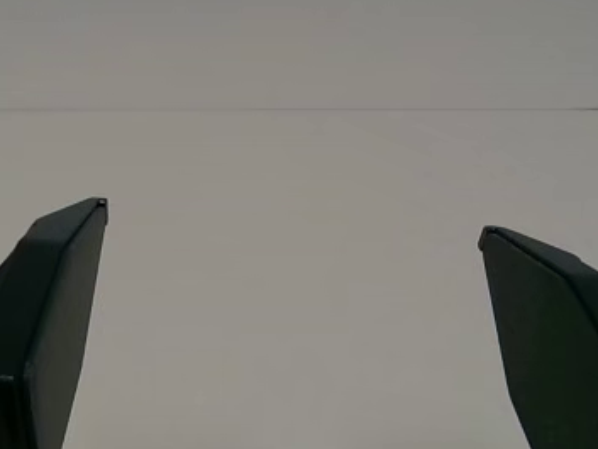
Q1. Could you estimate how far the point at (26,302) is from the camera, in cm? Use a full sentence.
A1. The distance between the lens and the point at (26,302) is 8.5 cm.

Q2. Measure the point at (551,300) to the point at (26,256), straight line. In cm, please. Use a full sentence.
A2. The segment joining the point at (551,300) and the point at (26,256) has a length of 7.8 cm.

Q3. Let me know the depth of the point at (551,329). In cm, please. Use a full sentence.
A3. The range from the camera to the point at (551,329) is 10.3 cm.

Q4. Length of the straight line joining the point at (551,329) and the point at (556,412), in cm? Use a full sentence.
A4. Taking depth into account, the point at (551,329) and the point at (556,412) are 1.2 cm apart.

